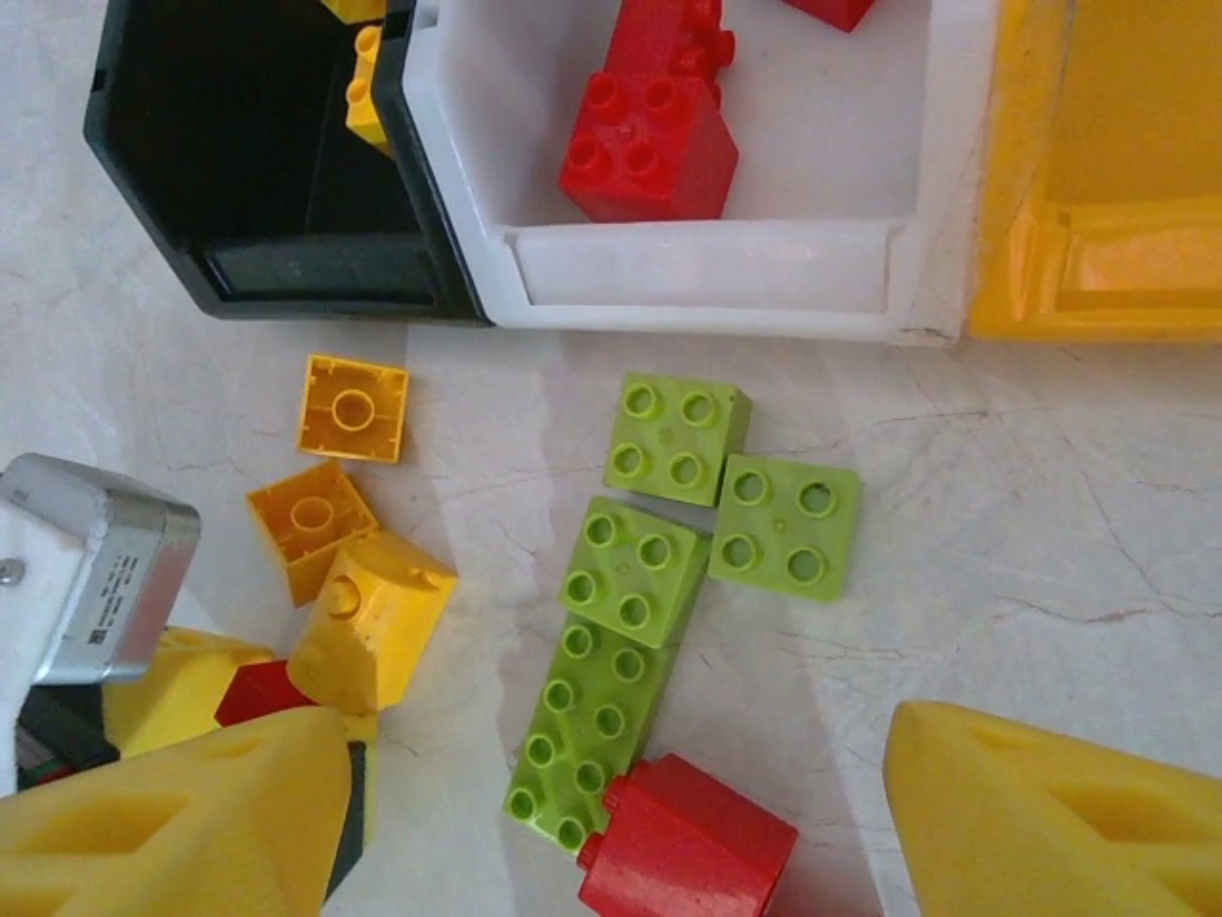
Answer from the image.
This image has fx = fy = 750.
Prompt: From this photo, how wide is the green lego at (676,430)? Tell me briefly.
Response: Close to 3.3 cm.

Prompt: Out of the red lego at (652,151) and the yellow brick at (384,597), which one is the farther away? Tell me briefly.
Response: Probably the yellow brick.

